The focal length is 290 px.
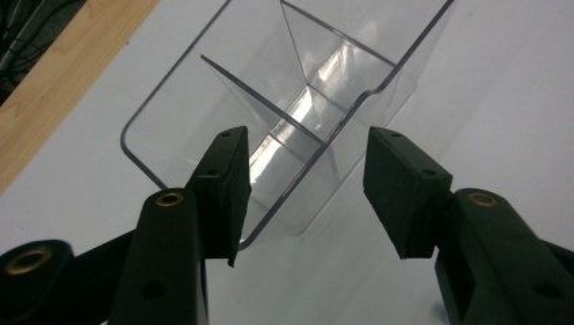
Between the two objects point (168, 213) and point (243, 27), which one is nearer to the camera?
point (168, 213)

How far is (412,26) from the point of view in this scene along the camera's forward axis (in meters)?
0.196

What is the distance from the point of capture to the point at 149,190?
21.6 cm

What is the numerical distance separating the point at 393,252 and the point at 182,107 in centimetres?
13.9

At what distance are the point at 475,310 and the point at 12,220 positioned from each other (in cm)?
31.5

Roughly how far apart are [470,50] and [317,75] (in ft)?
0.319

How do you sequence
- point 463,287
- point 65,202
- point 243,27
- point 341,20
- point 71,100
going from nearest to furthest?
point 463,287 < point 243,27 < point 341,20 < point 65,202 < point 71,100

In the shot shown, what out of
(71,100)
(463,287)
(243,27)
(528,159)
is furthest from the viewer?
(71,100)

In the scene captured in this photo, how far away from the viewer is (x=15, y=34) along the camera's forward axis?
4.202ft

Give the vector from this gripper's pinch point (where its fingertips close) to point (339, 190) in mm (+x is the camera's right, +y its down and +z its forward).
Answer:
(23, 15, 73)

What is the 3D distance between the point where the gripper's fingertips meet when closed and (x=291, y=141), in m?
0.088

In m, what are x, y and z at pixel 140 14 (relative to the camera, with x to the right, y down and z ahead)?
(-0.139, -0.140, 0.275)

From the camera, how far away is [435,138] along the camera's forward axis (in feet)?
0.587

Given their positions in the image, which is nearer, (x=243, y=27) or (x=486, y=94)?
(x=243, y=27)

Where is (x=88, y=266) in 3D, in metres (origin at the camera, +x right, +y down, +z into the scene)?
(-0.044, 0.023, 0.065)

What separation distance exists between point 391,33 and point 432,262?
0.148 m

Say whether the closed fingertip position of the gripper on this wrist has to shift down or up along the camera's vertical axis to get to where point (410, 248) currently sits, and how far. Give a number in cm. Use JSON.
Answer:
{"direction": "down", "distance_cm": 2.3}

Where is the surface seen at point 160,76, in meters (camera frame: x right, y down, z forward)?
(-0.101, -0.069, 0.233)

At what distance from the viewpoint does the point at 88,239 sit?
218mm

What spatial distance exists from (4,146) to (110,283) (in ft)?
1.046

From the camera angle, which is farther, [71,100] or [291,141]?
[71,100]

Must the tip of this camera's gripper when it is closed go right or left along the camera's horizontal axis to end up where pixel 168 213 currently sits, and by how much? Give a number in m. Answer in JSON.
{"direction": "left", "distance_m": 0.038}

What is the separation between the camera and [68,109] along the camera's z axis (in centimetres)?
27.3

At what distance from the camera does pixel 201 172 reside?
3.12 inches

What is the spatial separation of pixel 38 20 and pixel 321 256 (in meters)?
1.692

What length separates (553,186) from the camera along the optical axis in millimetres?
160

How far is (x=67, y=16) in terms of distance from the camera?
1.245 m
